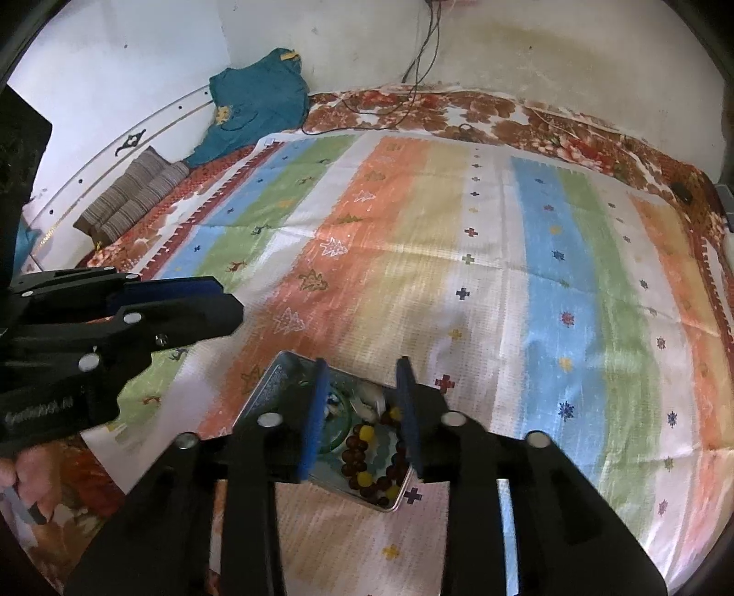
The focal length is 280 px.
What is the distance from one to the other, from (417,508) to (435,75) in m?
1.097

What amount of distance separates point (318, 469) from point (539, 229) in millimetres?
449

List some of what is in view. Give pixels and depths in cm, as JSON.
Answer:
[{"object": "striped bed cover", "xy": [458, 274], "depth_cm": 34.5}]

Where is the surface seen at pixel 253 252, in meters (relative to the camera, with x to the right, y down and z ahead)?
(-0.181, -0.075, 0.421)

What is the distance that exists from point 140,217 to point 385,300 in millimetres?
751

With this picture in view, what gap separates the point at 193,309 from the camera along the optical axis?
0.304ft

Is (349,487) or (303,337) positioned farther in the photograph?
(303,337)

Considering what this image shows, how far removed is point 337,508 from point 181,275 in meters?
0.433

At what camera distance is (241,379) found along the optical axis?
0.288 metres

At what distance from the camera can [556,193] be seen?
445 mm

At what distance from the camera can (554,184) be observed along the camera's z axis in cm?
46.7

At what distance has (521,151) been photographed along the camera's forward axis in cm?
56.3

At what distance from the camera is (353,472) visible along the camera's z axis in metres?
0.208

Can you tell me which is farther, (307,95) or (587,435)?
(307,95)

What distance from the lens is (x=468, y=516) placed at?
1.76 inches

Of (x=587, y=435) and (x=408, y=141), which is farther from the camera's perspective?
(x=408, y=141)

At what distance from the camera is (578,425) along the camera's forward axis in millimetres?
211

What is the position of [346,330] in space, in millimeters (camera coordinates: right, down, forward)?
(-23, 35, 324)
